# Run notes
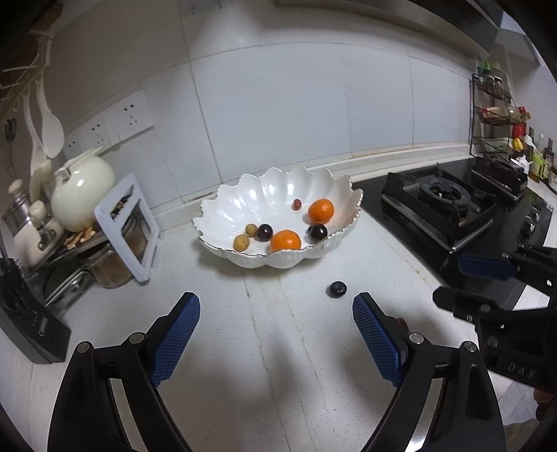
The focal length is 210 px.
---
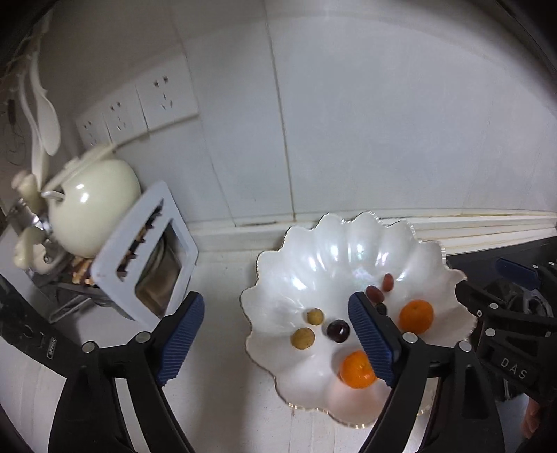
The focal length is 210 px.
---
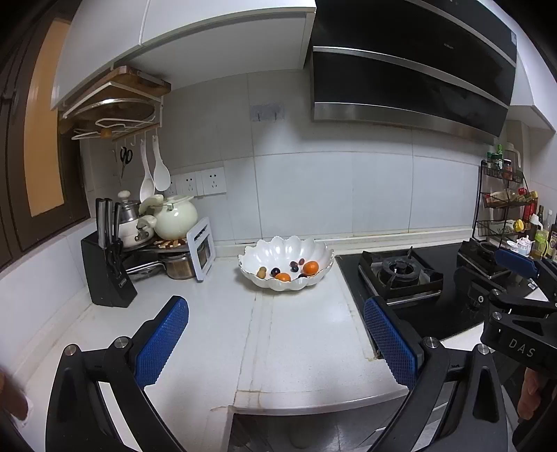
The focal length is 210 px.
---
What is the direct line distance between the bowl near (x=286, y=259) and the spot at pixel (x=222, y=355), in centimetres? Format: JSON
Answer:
{"answer_cm": 40.9}
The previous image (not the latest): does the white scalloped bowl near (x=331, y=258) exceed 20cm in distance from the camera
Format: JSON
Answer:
{"answer": true}
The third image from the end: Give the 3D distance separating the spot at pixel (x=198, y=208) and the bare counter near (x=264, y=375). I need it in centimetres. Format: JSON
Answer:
{"answer_cm": 39.4}
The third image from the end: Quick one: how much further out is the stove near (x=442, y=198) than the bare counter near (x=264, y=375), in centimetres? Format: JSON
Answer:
{"answer_cm": 10.9}
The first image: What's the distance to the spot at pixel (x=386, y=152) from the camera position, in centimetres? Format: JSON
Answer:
{"answer_cm": 53.5}
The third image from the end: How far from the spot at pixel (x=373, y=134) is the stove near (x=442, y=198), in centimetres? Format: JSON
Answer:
{"answer_cm": 28.7}
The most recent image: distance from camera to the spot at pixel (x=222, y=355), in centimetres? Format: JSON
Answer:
{"answer_cm": 37.6}
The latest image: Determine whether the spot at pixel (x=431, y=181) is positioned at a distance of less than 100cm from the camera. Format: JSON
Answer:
{"answer": true}
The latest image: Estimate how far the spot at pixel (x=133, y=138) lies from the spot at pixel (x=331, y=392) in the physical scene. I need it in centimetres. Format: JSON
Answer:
{"answer_cm": 88.7}
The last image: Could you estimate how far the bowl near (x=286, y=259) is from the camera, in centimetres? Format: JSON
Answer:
{"answer_cm": 72.3}
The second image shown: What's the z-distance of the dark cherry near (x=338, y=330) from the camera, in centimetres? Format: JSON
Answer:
{"answer_cm": 22.5}
